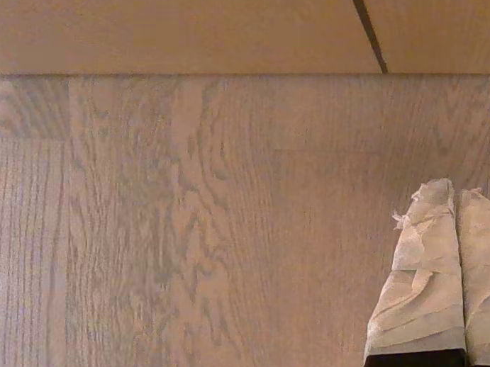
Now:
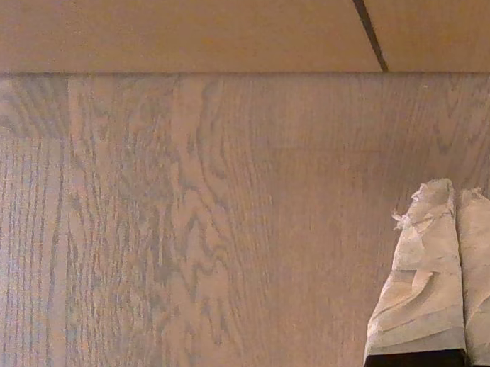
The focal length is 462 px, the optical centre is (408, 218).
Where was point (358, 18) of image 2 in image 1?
[358, 20]
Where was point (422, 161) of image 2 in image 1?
[422, 163]
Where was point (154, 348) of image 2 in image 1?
[154, 349]
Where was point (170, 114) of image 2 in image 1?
[170, 115]
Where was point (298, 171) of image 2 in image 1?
[298, 172]
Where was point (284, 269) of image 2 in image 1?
[284, 270]
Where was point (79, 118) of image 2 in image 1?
[80, 119]
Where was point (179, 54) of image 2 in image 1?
[180, 56]
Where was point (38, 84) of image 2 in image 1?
[39, 85]
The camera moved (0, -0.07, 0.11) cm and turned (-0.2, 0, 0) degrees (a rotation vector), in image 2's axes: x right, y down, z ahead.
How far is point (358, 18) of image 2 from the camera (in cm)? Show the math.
Same point in image 1: (358, 20)
Lens distortion: small
Without the rotation = (358, 20) rotated by (0.2, 0, 0) degrees = (358, 18)
Disparity in x = 358 − 358 = 0 px, too small to triangulate
Depth by eye ≈ 36.8 cm
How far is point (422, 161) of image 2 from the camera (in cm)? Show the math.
Same point in image 1: (422, 163)
Lens distortion: small
Without the rotation = (422, 163) rotated by (0.2, 0, 0) degrees = (422, 161)
Disparity in x = 422 − 422 = 0 px, too small to triangulate
Depth by eye ≈ 56.4 cm
